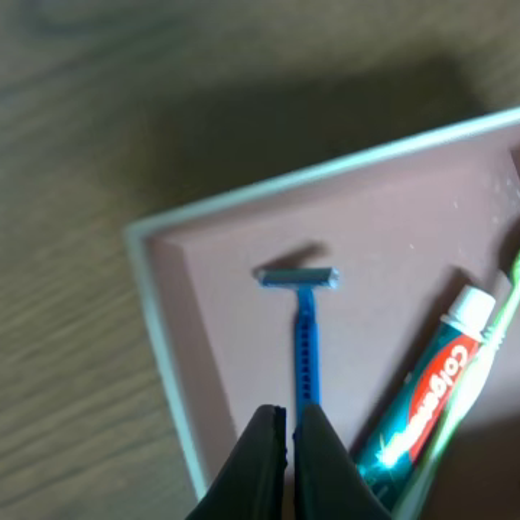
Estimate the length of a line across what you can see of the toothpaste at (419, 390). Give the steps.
Real size: about 2.2 cm
Endpoints: (403, 382), (444, 404)
Size in pixels = sqrt((444 - 403)^2 + (404 - 382)^2) = 47 px
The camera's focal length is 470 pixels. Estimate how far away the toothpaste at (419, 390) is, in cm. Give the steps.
Depth = focal length * real size / size in pixels = 470 * 2.2 / 47 = 22.0 cm
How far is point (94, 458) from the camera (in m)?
0.252
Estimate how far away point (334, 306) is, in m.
0.253
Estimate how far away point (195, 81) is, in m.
0.259
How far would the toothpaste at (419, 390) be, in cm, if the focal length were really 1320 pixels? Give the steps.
Depth = focal length * real size / size in pixels = 1320 * 2.2 / 47 = 61.8 cm
